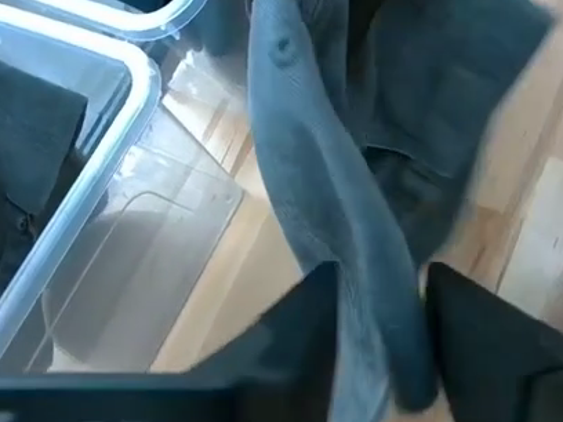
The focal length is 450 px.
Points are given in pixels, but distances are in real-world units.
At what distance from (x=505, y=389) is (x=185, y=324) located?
1.032ft

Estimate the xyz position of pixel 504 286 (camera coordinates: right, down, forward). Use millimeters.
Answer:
(143, 49, 269)

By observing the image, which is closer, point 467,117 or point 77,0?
point 467,117

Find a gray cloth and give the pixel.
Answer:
(359, 163)

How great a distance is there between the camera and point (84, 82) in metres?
0.29

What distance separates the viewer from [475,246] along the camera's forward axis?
0.932 ft

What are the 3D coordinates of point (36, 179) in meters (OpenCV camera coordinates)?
(-0.151, -0.019, 0.301)

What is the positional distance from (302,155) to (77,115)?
215 millimetres

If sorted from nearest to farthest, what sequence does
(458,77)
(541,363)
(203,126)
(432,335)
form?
(541,363)
(432,335)
(458,77)
(203,126)

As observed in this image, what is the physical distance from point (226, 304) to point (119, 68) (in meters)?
0.18

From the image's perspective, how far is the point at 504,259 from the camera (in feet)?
0.90

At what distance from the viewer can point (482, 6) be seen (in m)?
0.14

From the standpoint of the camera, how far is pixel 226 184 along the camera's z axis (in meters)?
0.36

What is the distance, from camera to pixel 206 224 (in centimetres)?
35.2

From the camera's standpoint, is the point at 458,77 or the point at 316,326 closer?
the point at 316,326

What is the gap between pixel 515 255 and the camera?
0.27 m

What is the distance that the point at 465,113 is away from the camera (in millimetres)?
151

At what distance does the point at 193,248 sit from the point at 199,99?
0.483 feet
